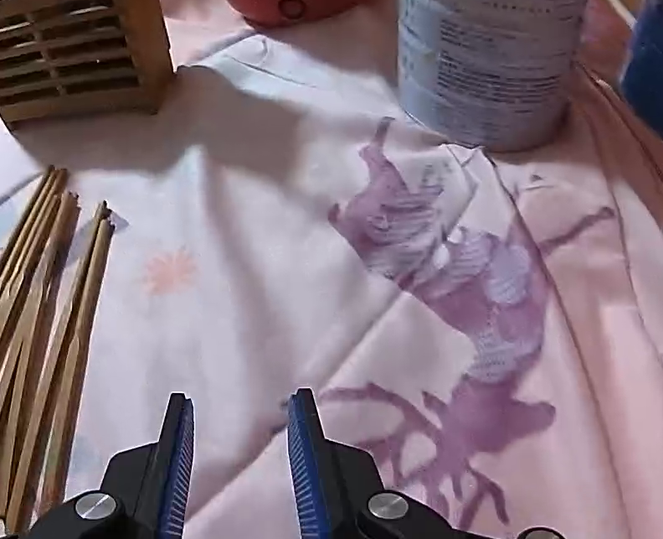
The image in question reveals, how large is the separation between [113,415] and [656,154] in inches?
14.52

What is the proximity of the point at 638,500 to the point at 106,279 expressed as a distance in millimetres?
289

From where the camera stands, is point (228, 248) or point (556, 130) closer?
point (228, 248)

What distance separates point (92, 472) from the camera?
0.656ft

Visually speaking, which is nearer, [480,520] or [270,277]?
[480,520]

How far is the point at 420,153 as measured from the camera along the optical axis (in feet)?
1.04

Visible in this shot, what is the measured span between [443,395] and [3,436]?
21.3 cm

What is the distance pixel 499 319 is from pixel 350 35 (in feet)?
0.91

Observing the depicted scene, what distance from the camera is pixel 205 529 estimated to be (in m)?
0.19

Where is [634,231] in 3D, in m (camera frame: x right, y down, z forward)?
(0.177, -0.022, 0.262)

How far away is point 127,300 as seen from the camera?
0.26m

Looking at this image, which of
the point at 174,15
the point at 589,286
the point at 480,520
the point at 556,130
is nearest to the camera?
the point at 480,520

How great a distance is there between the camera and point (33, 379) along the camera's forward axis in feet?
0.75

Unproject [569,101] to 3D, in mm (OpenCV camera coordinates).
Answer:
(175, -118, 329)

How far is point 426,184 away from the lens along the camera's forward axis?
300mm

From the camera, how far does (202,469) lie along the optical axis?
203 mm

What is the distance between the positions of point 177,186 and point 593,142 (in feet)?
0.89

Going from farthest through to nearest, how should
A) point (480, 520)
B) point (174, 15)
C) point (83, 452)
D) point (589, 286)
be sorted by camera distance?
point (174, 15) → point (589, 286) → point (83, 452) → point (480, 520)

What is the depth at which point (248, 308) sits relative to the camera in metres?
0.25

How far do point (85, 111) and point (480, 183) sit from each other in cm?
30.1

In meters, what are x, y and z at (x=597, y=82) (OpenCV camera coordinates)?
(0.212, -0.142, 0.345)

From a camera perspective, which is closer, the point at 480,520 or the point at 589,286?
the point at 480,520

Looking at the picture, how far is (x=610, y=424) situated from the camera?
0.656 ft
